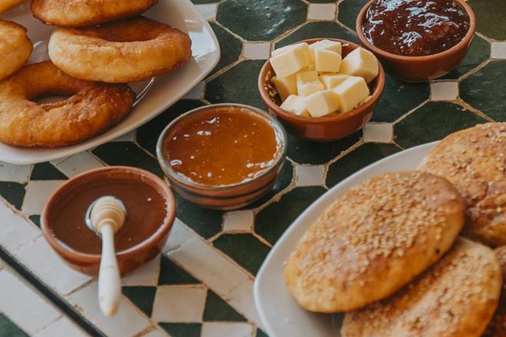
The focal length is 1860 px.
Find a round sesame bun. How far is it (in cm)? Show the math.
Position in the image: (375, 240)
Endpoints: (292, 291), (455, 190)
Apparent size = sqrt((455 - 292)^2 + (291 - 190)^2) = 192 px
Actual size: about 9.5 cm
Distance = focal length * actual size / apparent size = 1860 * 9.5 / 192 = 92.0 cm
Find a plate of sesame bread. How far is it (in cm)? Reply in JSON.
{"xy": [486, 295], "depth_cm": 87.9}
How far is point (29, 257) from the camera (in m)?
1.012
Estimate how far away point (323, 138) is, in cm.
104.9
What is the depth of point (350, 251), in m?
0.917
